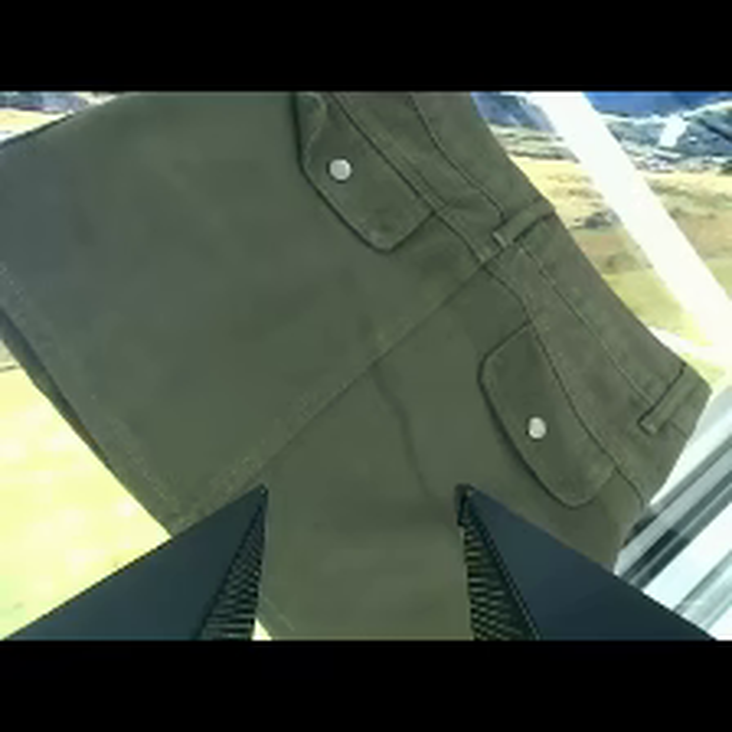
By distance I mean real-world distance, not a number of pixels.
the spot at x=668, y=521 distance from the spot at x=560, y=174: 247 millimeters
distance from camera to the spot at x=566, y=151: 545 millimeters
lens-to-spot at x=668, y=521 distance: 526 millimeters
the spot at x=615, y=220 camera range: 546 millimeters
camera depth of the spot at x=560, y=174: 541 millimeters
